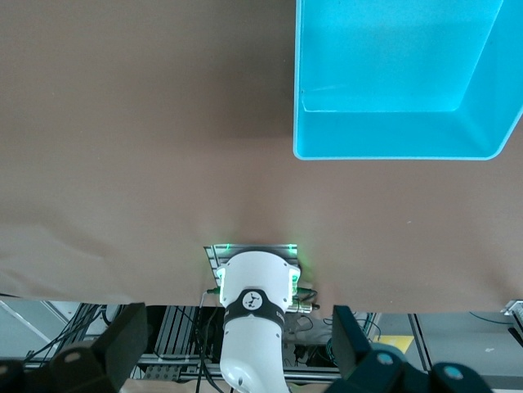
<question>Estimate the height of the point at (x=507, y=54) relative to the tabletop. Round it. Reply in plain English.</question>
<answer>Relative to the tabletop, the height of the point at (x=507, y=54) is 0.04 metres.</answer>
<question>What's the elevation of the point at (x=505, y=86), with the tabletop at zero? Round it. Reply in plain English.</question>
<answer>Measured up from the tabletop, the point at (x=505, y=86) is at 0.06 metres.</answer>
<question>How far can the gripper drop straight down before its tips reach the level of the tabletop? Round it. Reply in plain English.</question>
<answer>To bring its tips level with the tabletop, the hand must descend 0.34 metres.</answer>
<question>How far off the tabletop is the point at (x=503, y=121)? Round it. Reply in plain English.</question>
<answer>Measured up from the tabletop, the point at (x=503, y=121) is at 0.09 metres.</answer>
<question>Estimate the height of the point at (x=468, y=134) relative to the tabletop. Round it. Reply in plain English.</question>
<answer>The point at (x=468, y=134) is 0.06 metres above the tabletop.</answer>
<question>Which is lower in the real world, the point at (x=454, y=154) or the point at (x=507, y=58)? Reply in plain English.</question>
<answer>Of the point at (x=454, y=154) and the point at (x=507, y=58), the point at (x=507, y=58) is lower.</answer>
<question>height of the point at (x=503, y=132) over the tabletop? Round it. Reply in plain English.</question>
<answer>Measured up from the tabletop, the point at (x=503, y=132) is at 0.09 metres.</answer>
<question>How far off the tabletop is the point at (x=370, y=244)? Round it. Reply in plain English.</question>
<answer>Relative to the tabletop, the height of the point at (x=370, y=244) is 0.00 metres.</answer>
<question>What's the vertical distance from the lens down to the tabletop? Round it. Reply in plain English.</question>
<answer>The camera is 0.42 metres above the tabletop.</answer>
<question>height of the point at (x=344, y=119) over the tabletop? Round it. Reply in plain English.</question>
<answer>Measured up from the tabletop, the point at (x=344, y=119) is at 0.02 metres.</answer>
